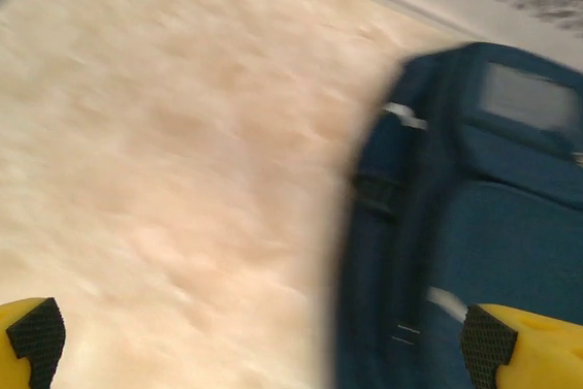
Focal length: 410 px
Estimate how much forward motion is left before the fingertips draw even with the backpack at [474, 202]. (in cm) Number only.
17.5
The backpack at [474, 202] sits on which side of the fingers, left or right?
right
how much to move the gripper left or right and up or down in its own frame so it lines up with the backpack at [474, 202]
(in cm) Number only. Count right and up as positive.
14.7, -6.8
